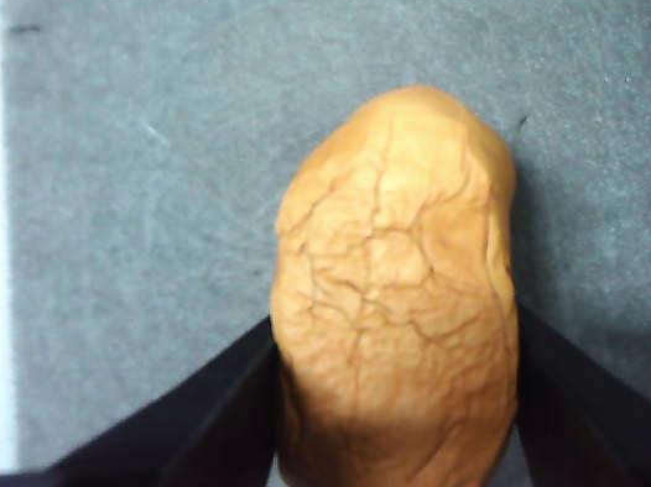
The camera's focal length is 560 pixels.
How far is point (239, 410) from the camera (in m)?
0.088
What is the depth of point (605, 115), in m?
0.150
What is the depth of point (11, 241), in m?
0.153
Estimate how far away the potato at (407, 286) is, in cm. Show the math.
Real span ≈ 4.2 cm
Opposite edges: (272, 286), (513, 286)
Span in pixels = 513 − 272 = 241 px
Distance = focal length × real span ÷ span in pixels = 560 × 4.2 ÷ 241 = 9.8 cm
